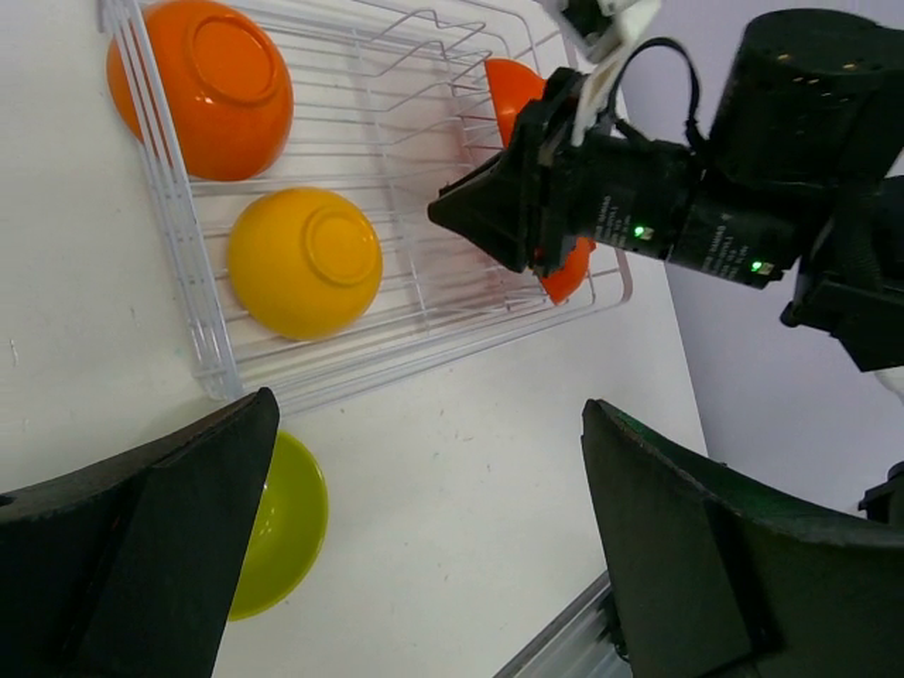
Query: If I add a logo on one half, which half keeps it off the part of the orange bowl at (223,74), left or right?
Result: Right.
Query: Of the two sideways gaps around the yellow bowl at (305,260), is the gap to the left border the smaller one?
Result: Yes.
